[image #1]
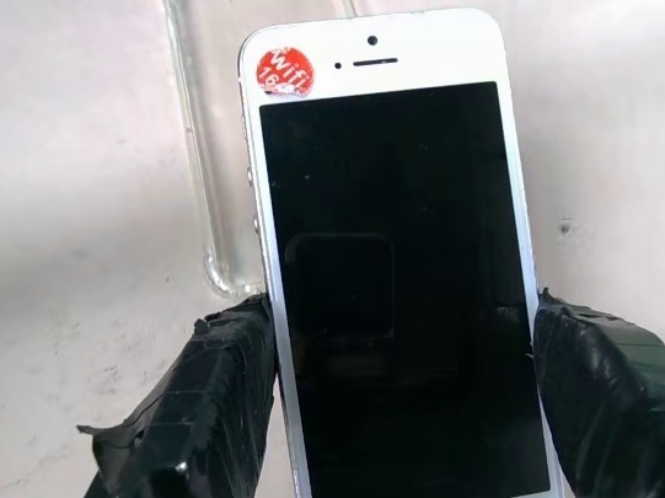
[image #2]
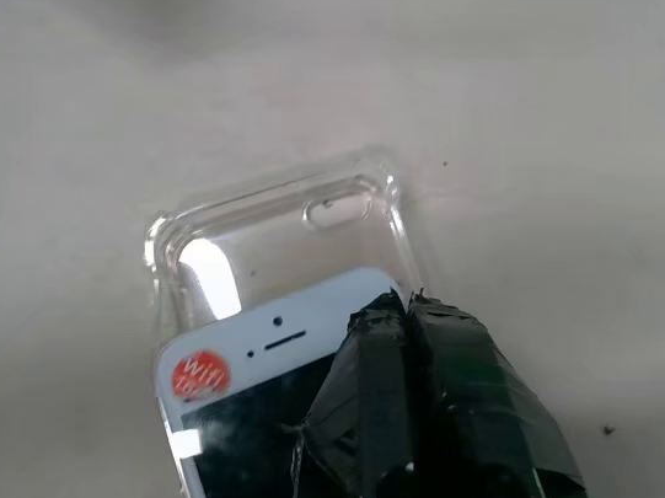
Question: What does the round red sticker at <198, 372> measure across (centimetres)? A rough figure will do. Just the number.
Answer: 1

